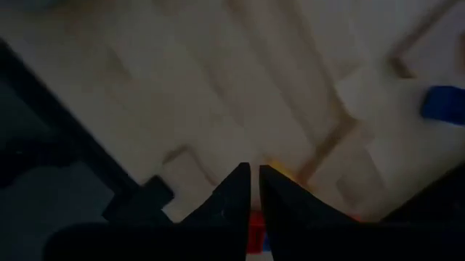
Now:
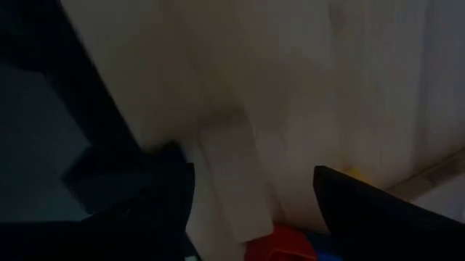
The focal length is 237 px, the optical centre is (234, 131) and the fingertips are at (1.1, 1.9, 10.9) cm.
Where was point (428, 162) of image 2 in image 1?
[321, 140]
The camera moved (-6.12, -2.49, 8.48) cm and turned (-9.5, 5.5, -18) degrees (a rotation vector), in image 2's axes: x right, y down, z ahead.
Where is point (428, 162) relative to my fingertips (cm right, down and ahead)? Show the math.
In image 1: (321, 140)
Lens distortion: small
With the camera's turn undone = (321, 140) rotated by (9.5, -5.5, 18) degrees = (295, 124)
Disparity in x = 295 - 428 = -133 px
Pixels from centre = 295 - 234 = 61 px
Depth = (focal length × move right - pixels from centre × move ahead) / disparity = (237 × (-6.12) - 61 × 8.48) / (-133) = (-1450.44 - 517.28) / (-133) = -1967.72 / (-133) = 14.8 cm
Right of the camera ≈ 12.3 cm
Down from the camera ≈ 1.9 cm
From the fingertips = (right, down, depth) - fingertips = (12.3, 1.9, 14.8) - (1.1, 1.9, 10.9) = (11.2, 0.0, 3.9) cm
Between the fingers? no
